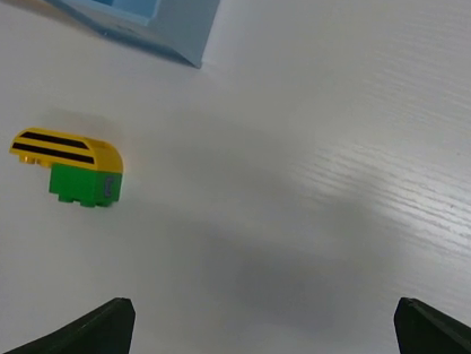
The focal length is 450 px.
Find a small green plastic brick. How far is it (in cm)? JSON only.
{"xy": [94, 188], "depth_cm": 27.4}
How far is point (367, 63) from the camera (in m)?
0.265
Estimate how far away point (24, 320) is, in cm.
32.7
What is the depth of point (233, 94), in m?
0.281
